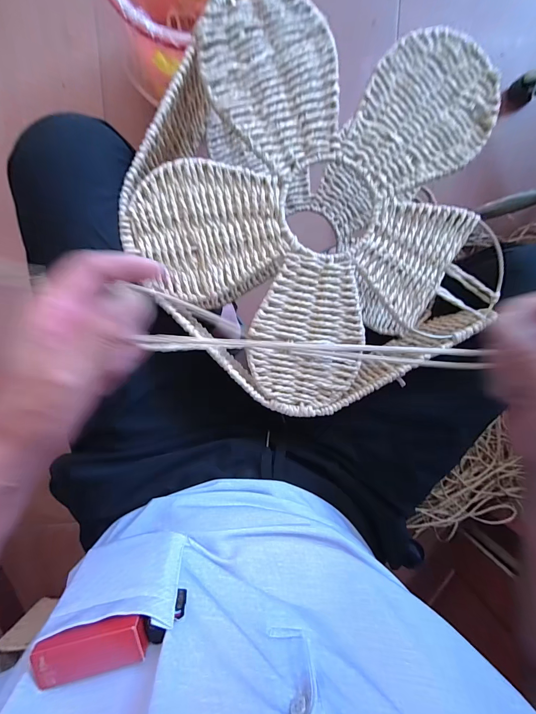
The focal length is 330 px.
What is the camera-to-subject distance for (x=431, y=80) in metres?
0.318

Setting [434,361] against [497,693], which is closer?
[497,693]

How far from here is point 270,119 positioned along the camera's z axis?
0.307 metres

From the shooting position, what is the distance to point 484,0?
0.777 m

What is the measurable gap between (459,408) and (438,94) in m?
0.291

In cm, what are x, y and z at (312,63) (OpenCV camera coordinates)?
(3.5, -24.0, 30.7)

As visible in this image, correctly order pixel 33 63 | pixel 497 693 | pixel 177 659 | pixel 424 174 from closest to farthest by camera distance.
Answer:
1. pixel 177 659
2. pixel 497 693
3. pixel 424 174
4. pixel 33 63

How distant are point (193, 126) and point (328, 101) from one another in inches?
5.93

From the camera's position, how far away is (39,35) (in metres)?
0.665

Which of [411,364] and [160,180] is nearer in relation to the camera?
[160,180]

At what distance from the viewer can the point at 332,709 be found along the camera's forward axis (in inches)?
6.37

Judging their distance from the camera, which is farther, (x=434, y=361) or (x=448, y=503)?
(x=448, y=503)

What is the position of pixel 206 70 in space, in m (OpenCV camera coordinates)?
(-0.053, -0.231, 0.297)

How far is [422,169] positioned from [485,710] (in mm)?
408

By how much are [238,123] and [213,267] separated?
4.69 inches

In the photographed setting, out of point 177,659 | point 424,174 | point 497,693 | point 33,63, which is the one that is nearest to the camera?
point 177,659

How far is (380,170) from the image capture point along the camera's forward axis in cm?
31.7

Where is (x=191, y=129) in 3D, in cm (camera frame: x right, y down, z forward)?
(-8.4, -23.7, 37.8)

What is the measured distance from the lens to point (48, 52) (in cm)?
67.1

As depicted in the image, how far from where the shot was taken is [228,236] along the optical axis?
0.307 m

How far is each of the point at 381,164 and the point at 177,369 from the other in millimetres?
273

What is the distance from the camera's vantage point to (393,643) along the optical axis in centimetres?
22.1

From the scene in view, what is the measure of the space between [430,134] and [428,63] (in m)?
0.056
